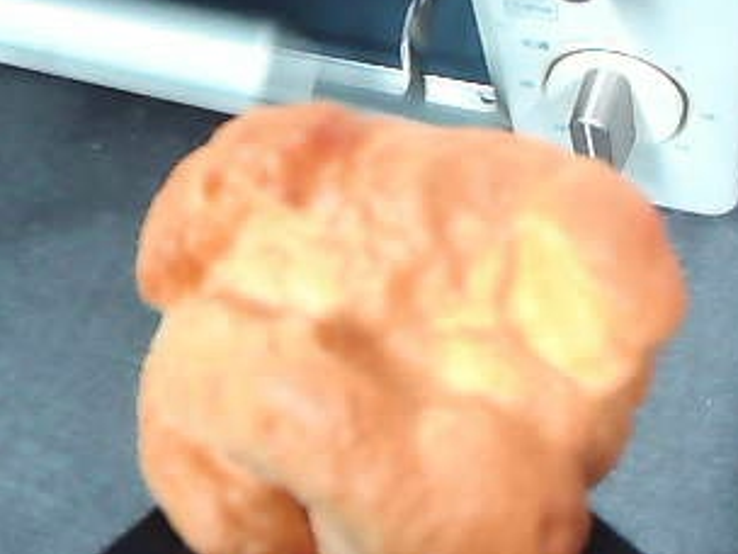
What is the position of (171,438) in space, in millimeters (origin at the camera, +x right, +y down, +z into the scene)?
(-17, 14, 96)

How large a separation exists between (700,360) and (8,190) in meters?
0.261

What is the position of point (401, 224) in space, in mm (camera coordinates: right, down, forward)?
(3, -5, 96)

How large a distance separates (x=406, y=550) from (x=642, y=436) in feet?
0.807

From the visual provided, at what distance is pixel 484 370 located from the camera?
0.093 metres

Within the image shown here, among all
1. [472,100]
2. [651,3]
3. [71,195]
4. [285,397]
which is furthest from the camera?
[71,195]

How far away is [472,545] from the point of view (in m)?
0.087

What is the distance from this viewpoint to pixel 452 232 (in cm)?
9.6

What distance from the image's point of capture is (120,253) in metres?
0.395

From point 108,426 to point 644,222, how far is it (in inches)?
11.56

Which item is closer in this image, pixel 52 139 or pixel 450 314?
pixel 450 314

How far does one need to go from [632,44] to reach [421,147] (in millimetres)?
174

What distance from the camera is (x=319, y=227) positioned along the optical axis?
97 millimetres

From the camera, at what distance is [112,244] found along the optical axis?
397 mm

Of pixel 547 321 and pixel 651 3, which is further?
pixel 651 3

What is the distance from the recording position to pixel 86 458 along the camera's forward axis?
0.361m

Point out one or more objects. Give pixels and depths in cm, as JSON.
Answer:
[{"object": "golden-orange bread", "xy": [406, 341], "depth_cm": 9.4}]

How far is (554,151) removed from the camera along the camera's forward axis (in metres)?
0.102
